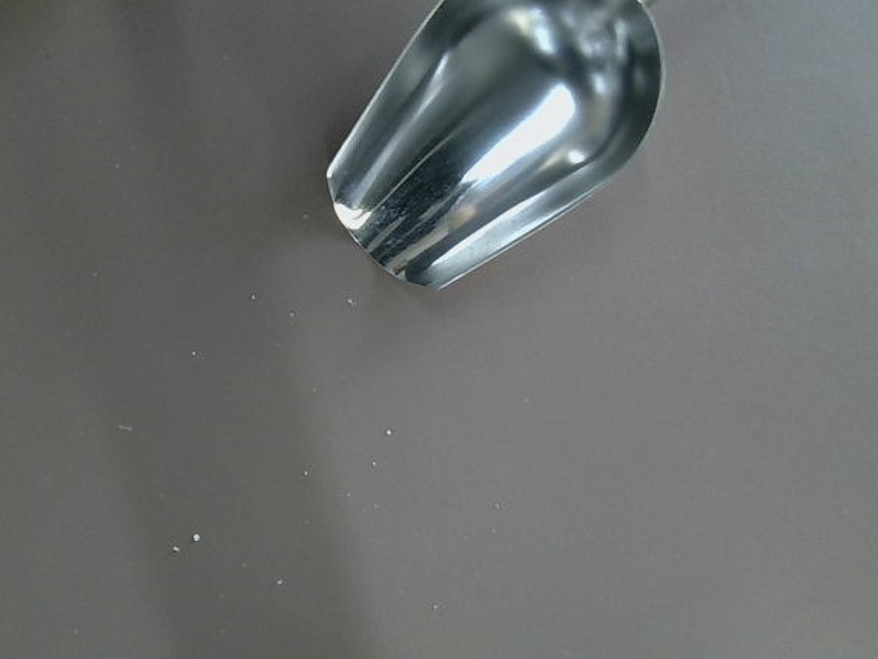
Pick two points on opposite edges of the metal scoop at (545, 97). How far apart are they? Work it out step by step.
Actual size ≈ 9.6 cm
Edges: (428, 16), (630, 156)
Size in pixels = √((630 − 428)² + (156 − 16)²) = 246 px
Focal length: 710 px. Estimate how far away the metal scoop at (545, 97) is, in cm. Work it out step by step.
Distance from the camera = focal length × actual size ÷ size in pixels = 710 × 9.6 ÷ 246 = 27.7 cm
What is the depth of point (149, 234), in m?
0.316
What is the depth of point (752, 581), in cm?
33.1
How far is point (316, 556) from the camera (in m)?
0.329
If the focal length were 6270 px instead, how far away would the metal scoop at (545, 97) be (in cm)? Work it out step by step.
Distance from the camera = focal length × actual size ÷ size in pixels = 6270 × 9.6 ÷ 246 = 244.7 cm
